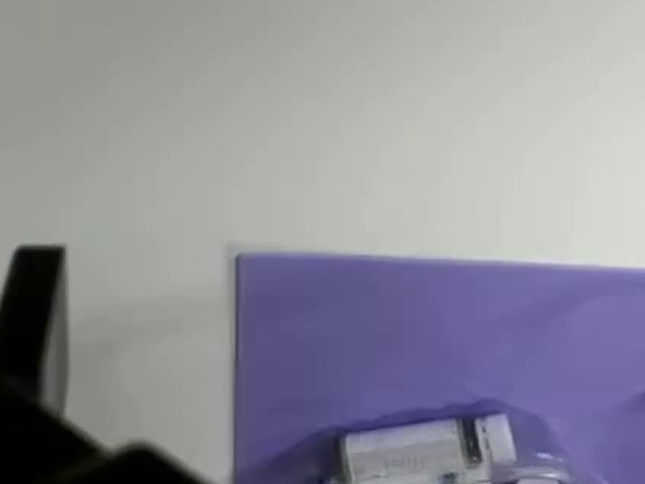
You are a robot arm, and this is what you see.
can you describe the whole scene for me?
a plain pale grey surface fills most of the view, with a flat purple sheet covering the lower right. a whitish, roughly cylindrical item with a label lies on the purple near the bottom, next to something clear and shiny. black parts that look like the gripper poke in at the lower left, out of focus.
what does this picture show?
a purple mat or board on a pale surface, with a whitish labelled item and some clear plastic near the bottom edge and a dark gripper part at the left.
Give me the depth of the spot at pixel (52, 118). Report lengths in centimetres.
43.8 cm
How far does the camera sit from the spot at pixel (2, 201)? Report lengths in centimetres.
46.1 cm
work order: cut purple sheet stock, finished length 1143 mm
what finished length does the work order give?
the work order gives a finished length of 1143 mm.
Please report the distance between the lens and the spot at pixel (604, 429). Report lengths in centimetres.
53.2 cm
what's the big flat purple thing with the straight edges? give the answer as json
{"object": "mat or board"}
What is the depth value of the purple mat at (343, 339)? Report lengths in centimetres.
50.4 cm
